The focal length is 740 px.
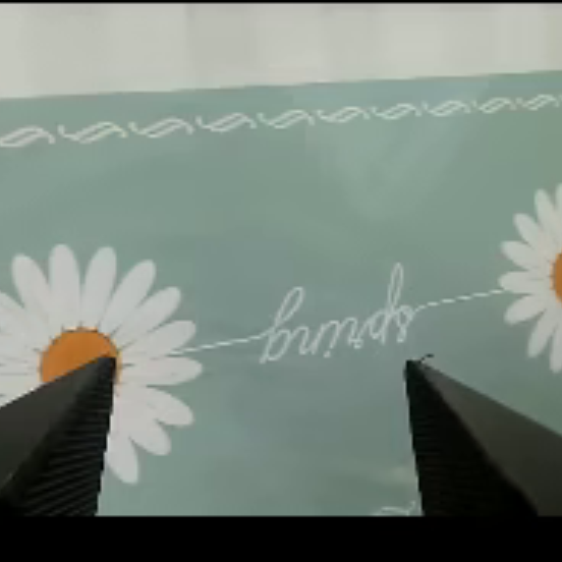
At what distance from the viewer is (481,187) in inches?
17.43

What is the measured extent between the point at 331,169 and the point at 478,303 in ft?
0.41

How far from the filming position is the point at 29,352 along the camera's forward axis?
1.121ft

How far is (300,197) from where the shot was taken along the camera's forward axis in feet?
1.30

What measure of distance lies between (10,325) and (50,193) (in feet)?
0.21

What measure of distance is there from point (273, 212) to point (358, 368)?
0.326ft

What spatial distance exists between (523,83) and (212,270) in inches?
9.13

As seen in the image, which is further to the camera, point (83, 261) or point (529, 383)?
point (529, 383)

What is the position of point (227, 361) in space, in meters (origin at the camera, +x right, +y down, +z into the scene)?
(-0.028, 0.042, 0.380)

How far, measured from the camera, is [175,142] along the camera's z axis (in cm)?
37.0

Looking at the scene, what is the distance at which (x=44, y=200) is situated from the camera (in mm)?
346

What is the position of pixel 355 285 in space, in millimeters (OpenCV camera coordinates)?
(42, 3, 410)

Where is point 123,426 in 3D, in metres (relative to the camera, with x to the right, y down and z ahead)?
(-0.077, 0.071, 0.359)

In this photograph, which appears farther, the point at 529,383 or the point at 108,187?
the point at 529,383

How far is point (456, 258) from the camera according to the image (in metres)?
0.44

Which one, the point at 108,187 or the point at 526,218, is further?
the point at 526,218

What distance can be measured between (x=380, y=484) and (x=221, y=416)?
103 millimetres

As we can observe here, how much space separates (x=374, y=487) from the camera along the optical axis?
0.41 metres

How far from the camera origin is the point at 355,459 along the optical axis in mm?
409

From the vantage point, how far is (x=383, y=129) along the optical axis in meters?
0.42

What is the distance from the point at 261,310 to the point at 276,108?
0.354 feet
